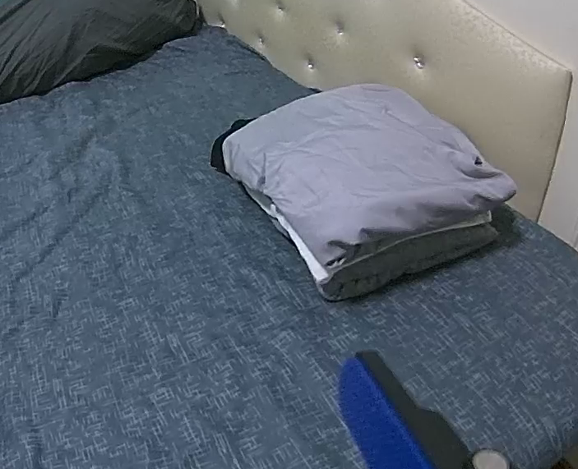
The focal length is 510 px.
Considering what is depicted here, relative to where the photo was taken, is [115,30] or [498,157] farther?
[115,30]

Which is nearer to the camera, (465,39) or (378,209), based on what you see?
(378,209)

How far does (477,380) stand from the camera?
1.493 feet

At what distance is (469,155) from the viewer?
566 mm

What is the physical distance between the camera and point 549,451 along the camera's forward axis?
406mm

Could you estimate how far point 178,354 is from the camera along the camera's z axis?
0.520 meters

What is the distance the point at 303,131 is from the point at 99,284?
1.056 ft

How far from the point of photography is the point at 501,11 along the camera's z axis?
57.4 cm

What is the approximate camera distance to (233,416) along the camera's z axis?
0.466 metres

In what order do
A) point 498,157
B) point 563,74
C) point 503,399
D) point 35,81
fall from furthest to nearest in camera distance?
point 35,81
point 498,157
point 563,74
point 503,399

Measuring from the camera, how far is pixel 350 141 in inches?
23.28

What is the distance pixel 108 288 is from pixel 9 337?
0.456 feet

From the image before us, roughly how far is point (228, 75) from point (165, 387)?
0.739 m

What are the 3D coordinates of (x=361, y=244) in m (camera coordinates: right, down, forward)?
(0.071, 0.010, 0.484)

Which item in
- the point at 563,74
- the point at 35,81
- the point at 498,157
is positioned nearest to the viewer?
the point at 563,74

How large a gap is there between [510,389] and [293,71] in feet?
2.541

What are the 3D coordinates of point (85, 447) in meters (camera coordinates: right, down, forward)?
(-0.187, 0.212, 0.430)

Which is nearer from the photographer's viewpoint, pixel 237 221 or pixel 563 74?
pixel 563 74

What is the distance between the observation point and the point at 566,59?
0.523 metres

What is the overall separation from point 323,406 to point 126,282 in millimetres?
288

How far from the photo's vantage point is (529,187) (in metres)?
0.634

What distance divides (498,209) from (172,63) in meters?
0.795

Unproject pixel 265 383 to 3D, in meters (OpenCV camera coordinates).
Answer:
(-0.019, 0.150, 0.496)
